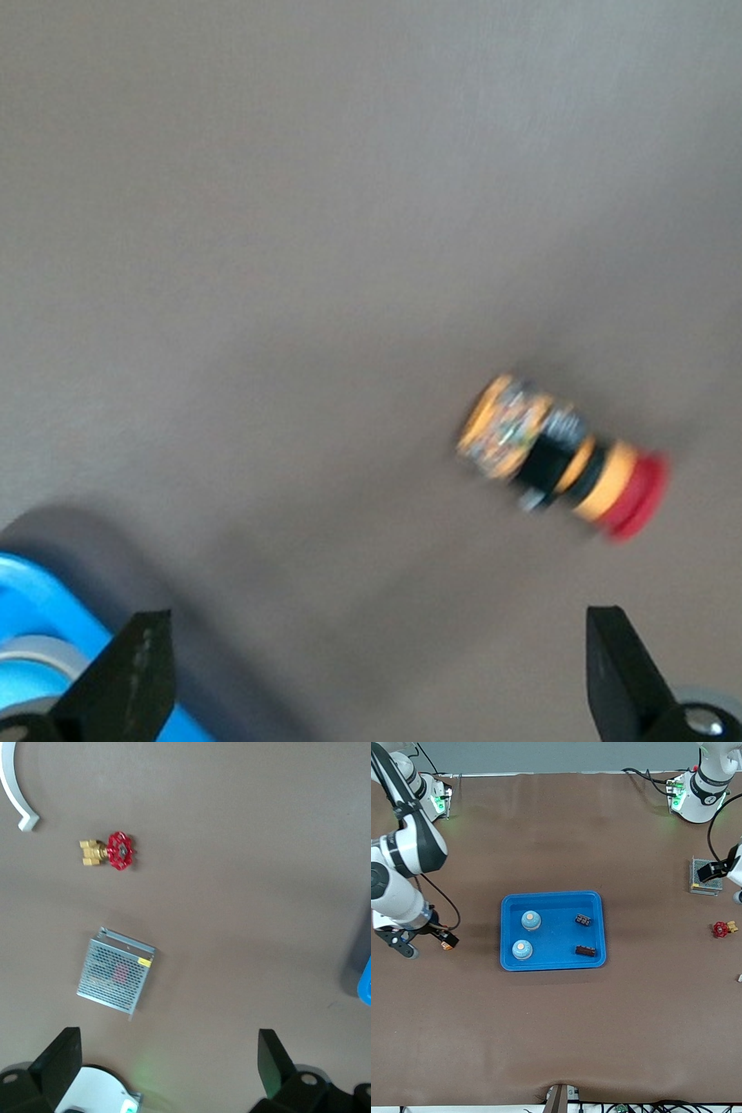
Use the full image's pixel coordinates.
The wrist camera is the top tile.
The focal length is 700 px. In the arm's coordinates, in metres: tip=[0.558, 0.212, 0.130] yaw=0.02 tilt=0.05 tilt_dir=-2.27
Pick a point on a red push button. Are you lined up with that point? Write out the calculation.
Red push button: at (567, 461)
Where the gripper would land: (407, 456)
Gap right in the image ≈ 0.062 m
Gap up in the image ≈ 0.007 m
Image right, in the arm's axes = (cos(yaw), sin(yaw)) = (cos(0.02), sin(0.02)) = (1.000, 0.020)
Image up, in the arm's axes = (-sin(yaw), cos(yaw)) = (-0.020, 1.000)
Move = gap right × image right + gap up × image up = 0.062 × (1.000, 0.020) + 0.007 × (-0.020, 1.000) = (0.062, 0.008) m
Target = tip + move = (0.558, 0.212) + (0.062, 0.008) = (0.620, 0.220) m
Length of the move = √(0.062² + 0.008²) = 0.063 m
Lined up (within 0.02 m)? 0.063 ≥ 0.02, so no
